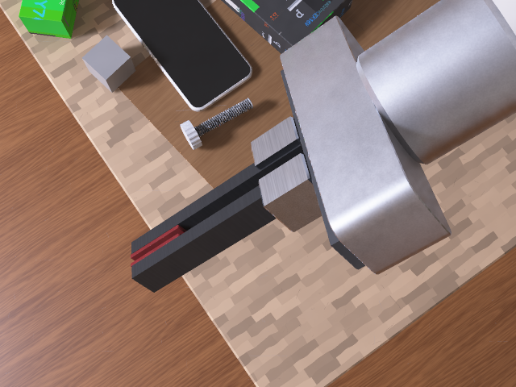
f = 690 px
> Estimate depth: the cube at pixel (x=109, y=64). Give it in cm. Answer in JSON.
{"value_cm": 68.4}
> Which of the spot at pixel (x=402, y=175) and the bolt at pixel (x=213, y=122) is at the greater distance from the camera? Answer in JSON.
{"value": "bolt at pixel (x=213, y=122)"}
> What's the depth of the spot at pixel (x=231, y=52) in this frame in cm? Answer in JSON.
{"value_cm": 71.8}
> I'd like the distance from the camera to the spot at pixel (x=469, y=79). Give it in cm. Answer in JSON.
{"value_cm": 28.9}
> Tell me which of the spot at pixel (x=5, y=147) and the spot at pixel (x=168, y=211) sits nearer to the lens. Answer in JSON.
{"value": "spot at pixel (x=168, y=211)"}
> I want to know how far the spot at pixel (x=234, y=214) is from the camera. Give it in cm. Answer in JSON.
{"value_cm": 34.6}
